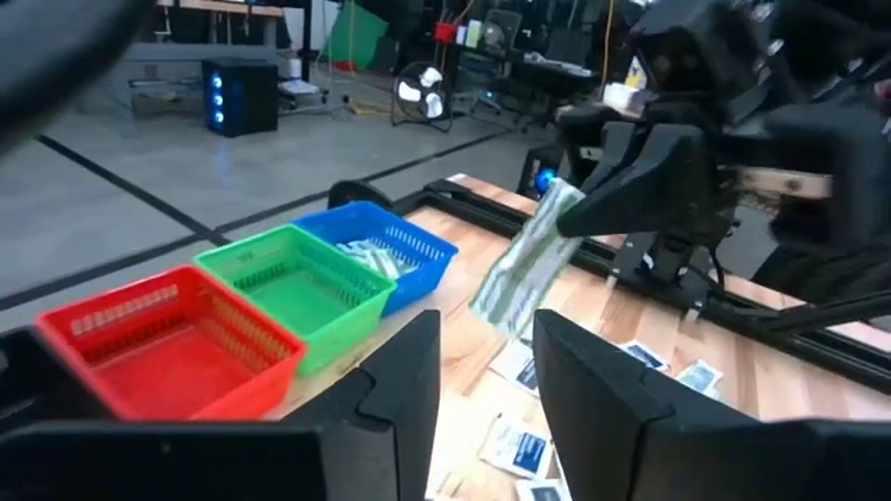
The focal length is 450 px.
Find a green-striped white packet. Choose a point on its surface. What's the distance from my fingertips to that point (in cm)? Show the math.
Where the fingertips would meet: at (490, 333), depth ≈ 11.0 cm
Green-striped white packet: at (524, 272), depth ≈ 24.9 cm
Ahead = object depth - fingertip depth = 24.9 - 11.0 = 13.9 cm
Right of the fingertips ≈ 3.2 cm
Down from the fingertips ≈ -1.0 cm
Total distance = √(ahead² + right² + down²) = √(13.9² + 3.2² + (-1.0)²) = 14.3 cm
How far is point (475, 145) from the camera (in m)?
4.216
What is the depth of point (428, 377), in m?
0.081
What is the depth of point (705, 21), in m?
0.216
